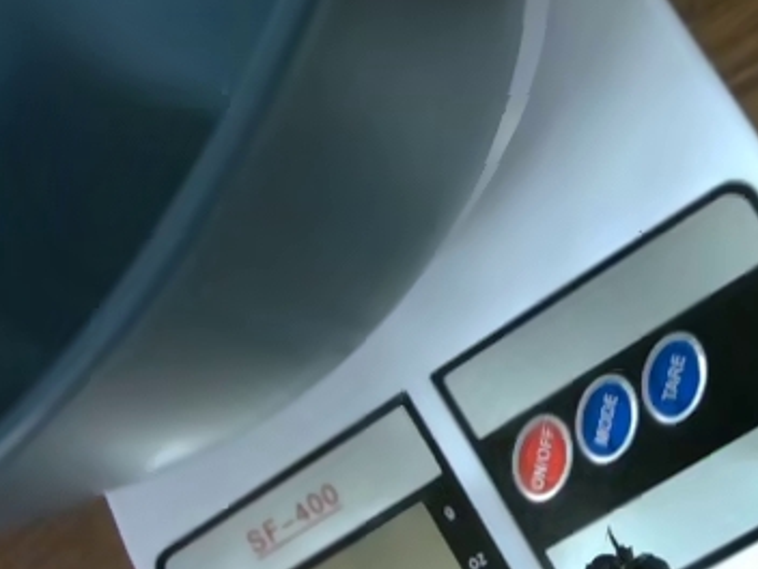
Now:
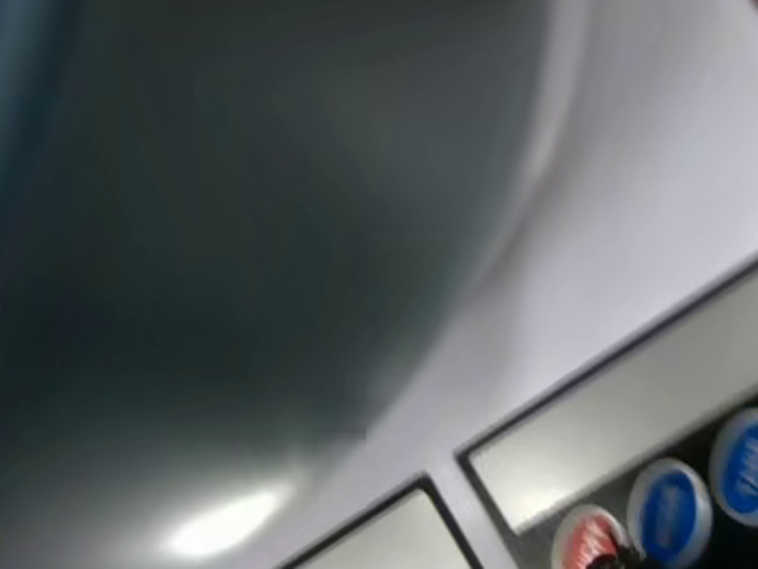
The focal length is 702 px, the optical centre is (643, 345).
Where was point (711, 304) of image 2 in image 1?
[642, 250]
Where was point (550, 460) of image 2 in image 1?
[511, 378]
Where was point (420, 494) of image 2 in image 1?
[400, 410]
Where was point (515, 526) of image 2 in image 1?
[481, 434]
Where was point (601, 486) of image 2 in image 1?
[554, 397]
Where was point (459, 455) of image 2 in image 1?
[435, 376]
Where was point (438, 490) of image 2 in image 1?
[415, 406]
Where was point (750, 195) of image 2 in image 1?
[673, 165]
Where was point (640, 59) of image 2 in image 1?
[587, 56]
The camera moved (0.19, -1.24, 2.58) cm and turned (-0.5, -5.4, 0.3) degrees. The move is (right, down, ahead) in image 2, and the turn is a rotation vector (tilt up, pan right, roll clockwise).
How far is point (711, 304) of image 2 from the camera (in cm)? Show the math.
Same point in image 1: (642, 250)
Lens distortion: small
Without the rotation = (642, 250) rotated by (0.5, 5.4, -0.3) degrees = (708, 243)
Parallax in y = 243 - 304 = -61 px
Pixels from centre = 243 - 345 = -102 px
Depth = (focal length * move down - pixels from centre * move ahead) / parallax = (702 * (-1.24) - (-102) * 2.58) / (-61) = (-870.48 - (-263.16)) / (-61) = -607.32 / (-61) = 10.0 cm
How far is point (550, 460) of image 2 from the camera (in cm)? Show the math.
Same point in image 1: (511, 378)
Lens distortion: small
Without the rotation = (511, 378) rotated by (0.5, 5.4, -0.3) degrees = (579, 372)
Parallax in y = 372 - 460 = -88 px
Pixels from centre = 372 - 345 = 27 px
Depth = (focal length * move down - pixels from centre * move ahead) / parallax = (702 * (-1.24) - 27 * 2.58) / (-88) = (-870.48 - 69.66) / (-88) = -940.14 / (-88) = 10.7 cm
